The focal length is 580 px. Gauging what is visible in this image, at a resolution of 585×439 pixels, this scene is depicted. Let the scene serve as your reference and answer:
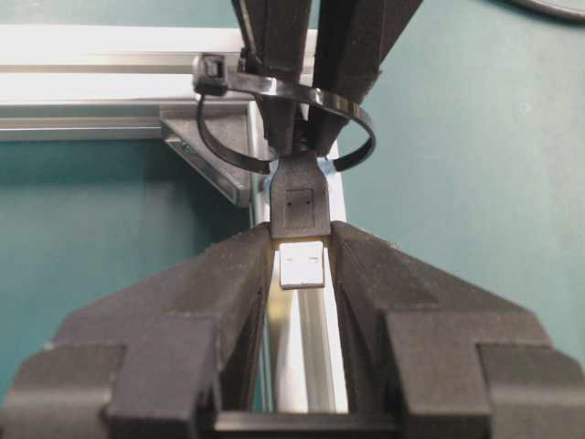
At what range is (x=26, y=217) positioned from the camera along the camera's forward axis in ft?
0.66

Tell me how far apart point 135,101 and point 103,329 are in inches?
4.50

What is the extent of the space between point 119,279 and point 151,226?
0.02 metres

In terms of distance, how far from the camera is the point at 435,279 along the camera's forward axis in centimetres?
11.1

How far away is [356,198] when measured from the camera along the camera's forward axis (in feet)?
0.73

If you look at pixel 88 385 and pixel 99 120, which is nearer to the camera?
pixel 88 385

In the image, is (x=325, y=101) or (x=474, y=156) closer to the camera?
(x=325, y=101)

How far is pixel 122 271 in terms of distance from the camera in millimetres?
201

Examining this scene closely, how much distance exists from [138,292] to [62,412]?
0.03 metres

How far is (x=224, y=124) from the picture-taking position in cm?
19.4

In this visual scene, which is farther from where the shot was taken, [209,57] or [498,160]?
[498,160]

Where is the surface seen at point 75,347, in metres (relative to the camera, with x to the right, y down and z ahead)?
(-0.030, 0.019, 0.085)

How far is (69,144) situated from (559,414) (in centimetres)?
18.8

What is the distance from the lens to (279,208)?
0.14 m

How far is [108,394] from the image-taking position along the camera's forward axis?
7.6 cm

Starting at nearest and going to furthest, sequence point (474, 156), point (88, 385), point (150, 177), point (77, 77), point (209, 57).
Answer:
point (88, 385), point (209, 57), point (77, 77), point (150, 177), point (474, 156)

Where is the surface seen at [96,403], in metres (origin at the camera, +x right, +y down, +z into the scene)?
(-0.024, 0.024, 0.074)

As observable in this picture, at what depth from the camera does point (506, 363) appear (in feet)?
0.27

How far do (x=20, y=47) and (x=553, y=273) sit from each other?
0.21 metres

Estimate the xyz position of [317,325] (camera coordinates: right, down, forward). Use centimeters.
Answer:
(1.1, 3.3, 17.5)

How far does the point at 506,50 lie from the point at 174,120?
0.504ft

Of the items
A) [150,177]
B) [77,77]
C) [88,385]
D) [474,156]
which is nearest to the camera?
[88,385]

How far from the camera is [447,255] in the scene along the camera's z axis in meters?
0.22
